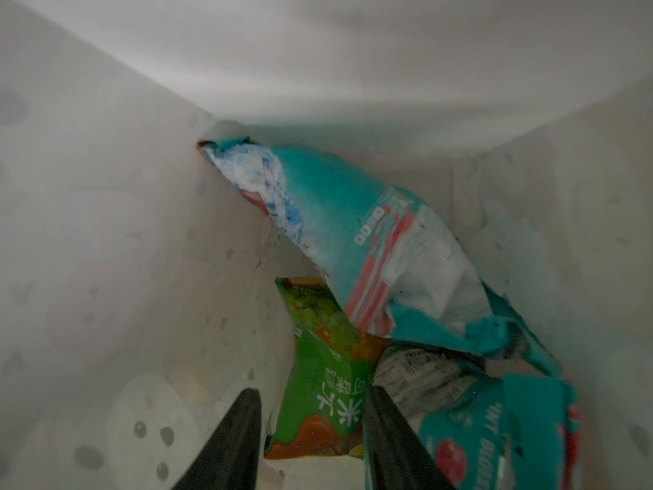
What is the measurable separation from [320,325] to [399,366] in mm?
49

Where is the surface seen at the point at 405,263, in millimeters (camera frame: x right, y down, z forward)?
(27, 6, 97)

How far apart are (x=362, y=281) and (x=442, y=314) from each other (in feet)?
0.096

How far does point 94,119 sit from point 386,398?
10.2cm

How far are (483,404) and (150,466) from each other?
12.0 centimetres

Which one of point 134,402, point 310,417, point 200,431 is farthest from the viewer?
point 310,417

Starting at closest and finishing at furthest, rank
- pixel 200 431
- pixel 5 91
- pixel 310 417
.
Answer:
1. pixel 5 91
2. pixel 200 431
3. pixel 310 417

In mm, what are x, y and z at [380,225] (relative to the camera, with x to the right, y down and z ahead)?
(19, -6, 97)

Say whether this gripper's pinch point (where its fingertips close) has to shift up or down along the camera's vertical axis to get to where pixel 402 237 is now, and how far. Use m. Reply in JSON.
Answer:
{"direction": "up", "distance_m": 0.053}

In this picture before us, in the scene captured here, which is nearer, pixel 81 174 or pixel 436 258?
pixel 81 174

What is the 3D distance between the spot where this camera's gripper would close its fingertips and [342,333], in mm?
72

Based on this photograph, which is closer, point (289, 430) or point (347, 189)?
point (347, 189)

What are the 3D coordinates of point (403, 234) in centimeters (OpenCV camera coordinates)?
(2.7, -0.3, 9.7)

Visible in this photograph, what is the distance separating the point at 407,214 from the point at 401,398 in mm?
89

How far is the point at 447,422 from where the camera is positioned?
10.9 cm

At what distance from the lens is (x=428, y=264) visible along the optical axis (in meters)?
0.097

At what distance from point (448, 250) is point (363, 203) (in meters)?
0.034

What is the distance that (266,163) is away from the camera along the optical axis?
101 millimetres

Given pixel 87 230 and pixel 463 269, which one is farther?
pixel 463 269

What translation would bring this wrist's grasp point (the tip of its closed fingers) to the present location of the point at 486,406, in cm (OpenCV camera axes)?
(6.1, 0.4, 0.6)

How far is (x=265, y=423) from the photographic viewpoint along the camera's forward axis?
0.605 ft

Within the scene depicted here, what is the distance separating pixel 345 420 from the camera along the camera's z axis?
0.168 m

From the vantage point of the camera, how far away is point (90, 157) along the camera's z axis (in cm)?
6.0

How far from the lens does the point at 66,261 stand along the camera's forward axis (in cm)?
6.4

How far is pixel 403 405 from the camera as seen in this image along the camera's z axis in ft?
0.432

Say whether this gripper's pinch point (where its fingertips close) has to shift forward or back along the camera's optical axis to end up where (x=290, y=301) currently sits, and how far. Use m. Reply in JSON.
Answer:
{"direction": "forward", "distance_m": 0.081}

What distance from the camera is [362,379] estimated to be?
16.8 cm
